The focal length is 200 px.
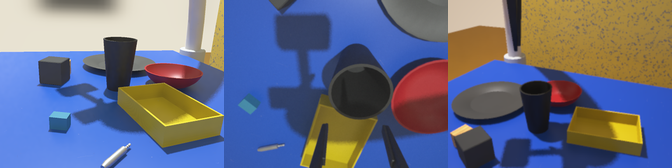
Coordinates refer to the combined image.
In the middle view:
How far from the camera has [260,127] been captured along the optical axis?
36.7 centimetres

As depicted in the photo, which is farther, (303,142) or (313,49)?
(303,142)

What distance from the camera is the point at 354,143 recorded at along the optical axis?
372mm

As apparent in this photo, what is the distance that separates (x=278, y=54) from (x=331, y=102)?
135 millimetres

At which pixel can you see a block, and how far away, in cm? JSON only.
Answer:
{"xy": [249, 103], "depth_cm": 32.0}

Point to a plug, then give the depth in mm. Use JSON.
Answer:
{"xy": [269, 147], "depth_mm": 379}

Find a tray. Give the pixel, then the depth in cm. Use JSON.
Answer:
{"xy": [339, 136], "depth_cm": 36.6}

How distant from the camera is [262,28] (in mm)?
281

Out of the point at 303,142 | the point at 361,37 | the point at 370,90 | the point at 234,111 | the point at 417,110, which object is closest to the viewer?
the point at 370,90

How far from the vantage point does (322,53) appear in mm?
295

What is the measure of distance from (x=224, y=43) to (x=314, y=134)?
211 mm

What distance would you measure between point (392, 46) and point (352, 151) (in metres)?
0.21

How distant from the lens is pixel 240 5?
0.27 meters

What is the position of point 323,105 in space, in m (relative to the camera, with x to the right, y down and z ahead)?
(-0.019, 0.033, 0.302)

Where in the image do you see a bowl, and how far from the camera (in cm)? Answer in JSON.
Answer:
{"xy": [423, 98], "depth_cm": 32.0}

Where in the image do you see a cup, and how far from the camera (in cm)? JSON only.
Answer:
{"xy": [359, 84], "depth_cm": 27.4}

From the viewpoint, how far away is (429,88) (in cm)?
31.0

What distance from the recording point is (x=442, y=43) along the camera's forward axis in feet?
0.92

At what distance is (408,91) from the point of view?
1.033 ft

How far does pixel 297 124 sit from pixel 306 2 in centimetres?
20.7

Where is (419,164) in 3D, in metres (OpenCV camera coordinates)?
(0.166, 0.161, 0.396)

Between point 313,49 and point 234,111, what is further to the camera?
point 234,111
